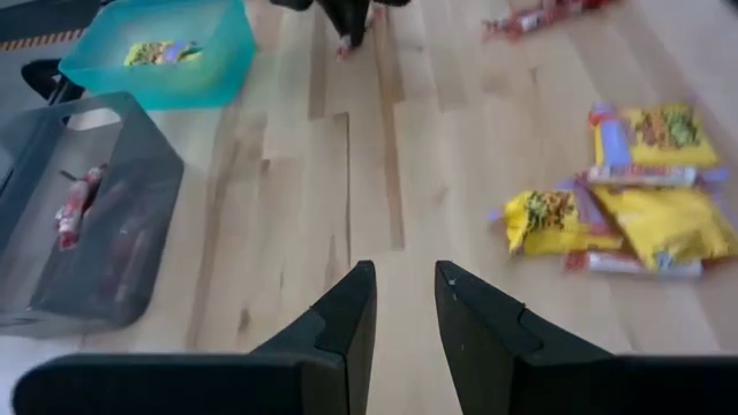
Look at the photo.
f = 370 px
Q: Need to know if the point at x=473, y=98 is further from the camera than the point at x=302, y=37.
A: No.
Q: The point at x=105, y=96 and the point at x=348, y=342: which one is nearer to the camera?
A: point at x=348, y=342
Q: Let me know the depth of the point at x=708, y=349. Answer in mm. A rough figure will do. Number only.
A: 215
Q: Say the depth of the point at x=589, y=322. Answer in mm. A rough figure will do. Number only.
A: 235
